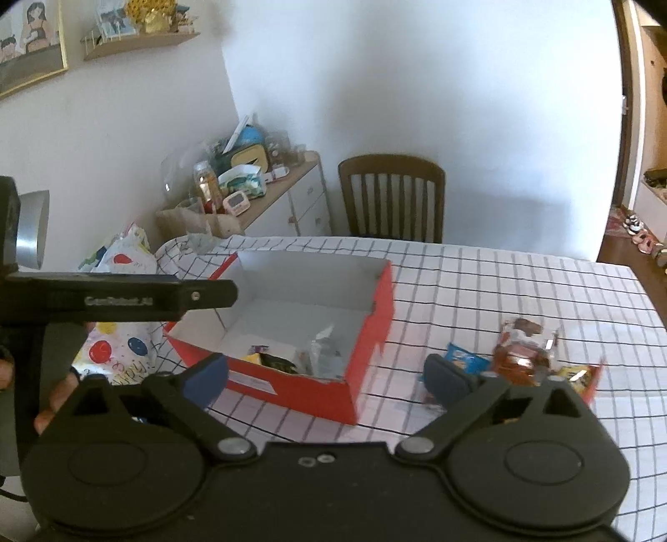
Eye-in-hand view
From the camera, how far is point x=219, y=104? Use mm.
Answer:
Roughly 1068 mm.
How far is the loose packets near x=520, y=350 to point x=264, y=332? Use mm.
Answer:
Roughly 391 mm.
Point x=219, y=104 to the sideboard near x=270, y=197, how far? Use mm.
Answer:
Roughly 551 mm.
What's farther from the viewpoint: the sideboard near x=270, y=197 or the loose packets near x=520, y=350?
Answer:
The sideboard.
